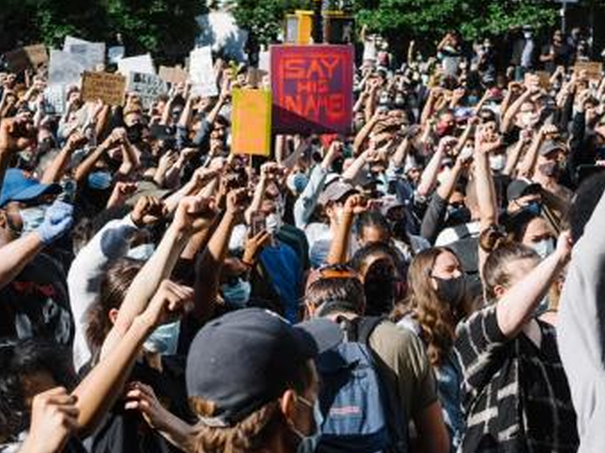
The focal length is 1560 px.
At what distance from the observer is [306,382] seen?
3.48m

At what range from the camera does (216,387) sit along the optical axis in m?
3.37

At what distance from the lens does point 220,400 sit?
11.0 ft

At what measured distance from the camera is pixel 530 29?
4844 centimetres

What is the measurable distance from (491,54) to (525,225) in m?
41.3

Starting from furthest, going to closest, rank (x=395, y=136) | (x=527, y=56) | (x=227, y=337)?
(x=527, y=56) → (x=395, y=136) → (x=227, y=337)

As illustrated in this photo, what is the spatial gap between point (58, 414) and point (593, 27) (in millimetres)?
48334

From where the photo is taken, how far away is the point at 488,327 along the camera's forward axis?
5123 millimetres

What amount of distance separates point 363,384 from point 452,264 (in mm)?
1826

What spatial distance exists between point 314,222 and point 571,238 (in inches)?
187

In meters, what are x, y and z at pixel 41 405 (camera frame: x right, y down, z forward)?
(-0.51, 0.35, 3.03)

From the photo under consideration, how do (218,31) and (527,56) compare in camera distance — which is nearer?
(527,56)

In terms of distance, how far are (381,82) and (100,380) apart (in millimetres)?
16837

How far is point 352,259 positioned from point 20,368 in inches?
132

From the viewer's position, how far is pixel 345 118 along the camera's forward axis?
12.9m

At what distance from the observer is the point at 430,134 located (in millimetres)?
15216

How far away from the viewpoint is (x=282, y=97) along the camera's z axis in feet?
41.1

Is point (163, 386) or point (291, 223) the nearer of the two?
point (163, 386)

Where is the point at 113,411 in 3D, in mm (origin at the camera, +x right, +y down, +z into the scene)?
(-567, 553, 4679)

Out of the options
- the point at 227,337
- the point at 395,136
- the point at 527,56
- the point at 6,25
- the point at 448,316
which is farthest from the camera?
the point at 6,25

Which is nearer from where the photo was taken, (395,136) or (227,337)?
(227,337)

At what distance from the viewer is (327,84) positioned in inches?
498

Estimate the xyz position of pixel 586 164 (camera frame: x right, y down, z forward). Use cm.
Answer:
(262, -57, 1465)
